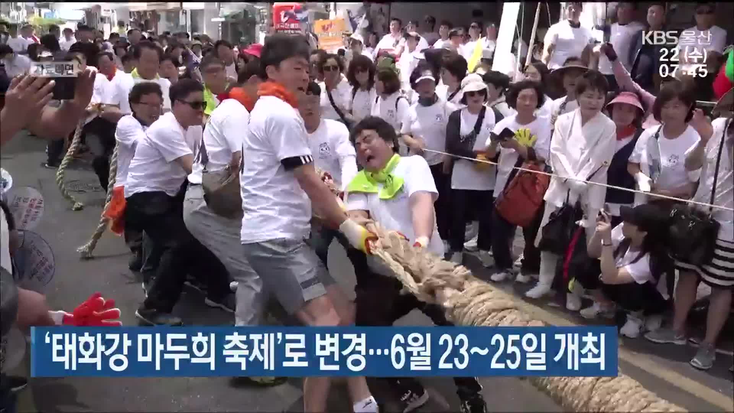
The width across the red glove at x=90, y=314 works out to 0.1 meters.
Depth-wise, of the red glove at x=90, y=314 and the shoulder bag at x=696, y=225, the nearer is the red glove.
At full length, the shoulder bag at x=696, y=225 measures close to 0.7 meters.
